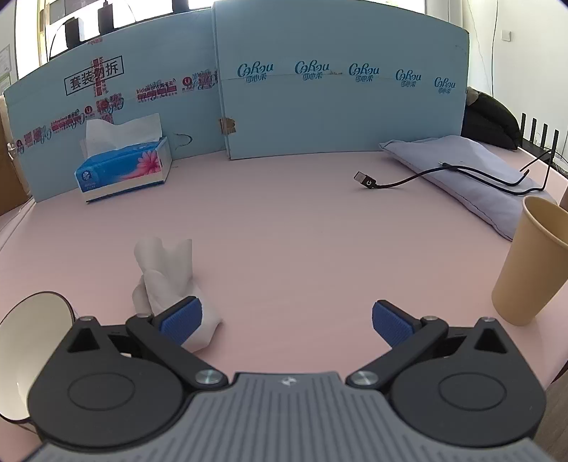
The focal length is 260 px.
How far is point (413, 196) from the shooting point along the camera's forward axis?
32.6 cm

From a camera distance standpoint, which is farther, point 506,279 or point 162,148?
point 162,148

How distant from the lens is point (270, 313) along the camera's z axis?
196 mm

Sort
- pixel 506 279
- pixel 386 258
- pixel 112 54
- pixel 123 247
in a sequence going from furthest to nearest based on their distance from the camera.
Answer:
pixel 112 54 → pixel 123 247 → pixel 386 258 → pixel 506 279

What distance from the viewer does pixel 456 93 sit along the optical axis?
392 mm

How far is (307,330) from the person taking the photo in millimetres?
181

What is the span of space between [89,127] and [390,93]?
530mm

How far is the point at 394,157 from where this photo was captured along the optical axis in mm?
407

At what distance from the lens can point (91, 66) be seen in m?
0.314

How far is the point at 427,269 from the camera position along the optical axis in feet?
0.725

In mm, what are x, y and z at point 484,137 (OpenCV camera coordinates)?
(552, -262, 543)

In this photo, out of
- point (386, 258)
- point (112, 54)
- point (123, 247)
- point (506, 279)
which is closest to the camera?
point (506, 279)

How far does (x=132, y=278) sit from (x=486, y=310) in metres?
0.331

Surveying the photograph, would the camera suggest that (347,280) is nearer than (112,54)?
Yes

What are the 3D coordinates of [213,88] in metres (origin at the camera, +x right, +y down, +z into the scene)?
(-0.126, -0.255, 0.414)

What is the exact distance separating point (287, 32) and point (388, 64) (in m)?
0.178

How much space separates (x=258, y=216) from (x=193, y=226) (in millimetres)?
76

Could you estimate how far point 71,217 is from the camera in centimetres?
33.3

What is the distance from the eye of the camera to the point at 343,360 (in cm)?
16.0

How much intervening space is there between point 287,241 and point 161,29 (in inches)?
16.61

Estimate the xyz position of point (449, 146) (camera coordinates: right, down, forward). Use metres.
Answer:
(0.286, -0.148, 0.378)

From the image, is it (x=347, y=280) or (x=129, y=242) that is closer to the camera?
(x=347, y=280)

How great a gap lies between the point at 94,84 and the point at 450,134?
70.1 cm
